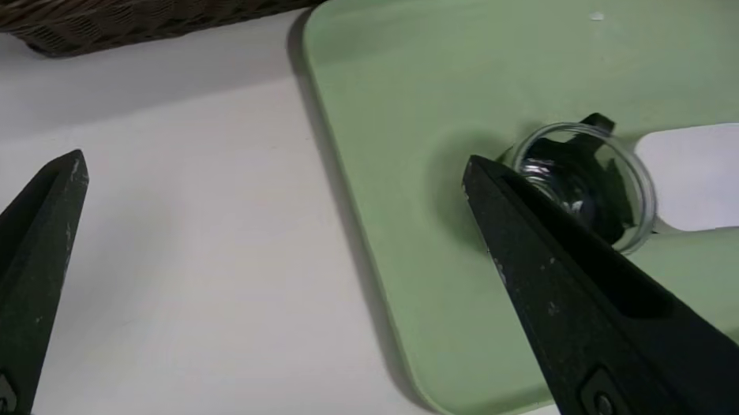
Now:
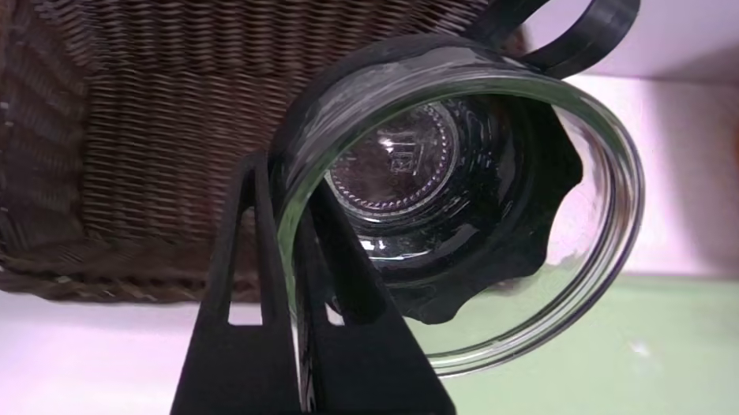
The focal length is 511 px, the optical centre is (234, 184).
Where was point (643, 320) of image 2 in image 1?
out of view
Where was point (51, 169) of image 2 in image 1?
out of view
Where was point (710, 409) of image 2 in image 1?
[666, 48]
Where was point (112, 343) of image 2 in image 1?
[97, 132]
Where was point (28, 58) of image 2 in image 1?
out of view
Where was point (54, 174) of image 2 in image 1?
out of view
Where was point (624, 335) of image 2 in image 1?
[576, 8]
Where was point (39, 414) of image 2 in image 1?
hidden
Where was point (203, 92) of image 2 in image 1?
out of view
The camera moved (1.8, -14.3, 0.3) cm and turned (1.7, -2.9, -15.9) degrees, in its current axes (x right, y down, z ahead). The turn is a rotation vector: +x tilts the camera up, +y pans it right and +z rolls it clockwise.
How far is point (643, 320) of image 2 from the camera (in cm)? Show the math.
Same point in image 1: out of view, so can't triangulate
Depth by eye: about 34.5 cm
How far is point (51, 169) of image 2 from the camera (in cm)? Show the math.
Same point in image 1: out of view, so can't triangulate
Depth by eye: about 30.9 cm
